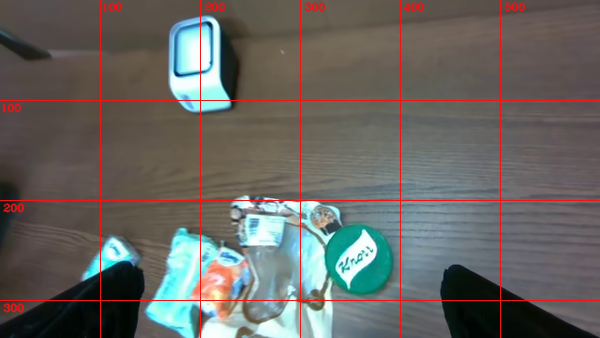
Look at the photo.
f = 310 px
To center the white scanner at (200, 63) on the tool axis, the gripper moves 15.0cm left and 2.4cm up.
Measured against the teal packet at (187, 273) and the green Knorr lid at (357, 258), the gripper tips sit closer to the green Knorr lid.
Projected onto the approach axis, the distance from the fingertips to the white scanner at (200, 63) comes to 41.1cm.
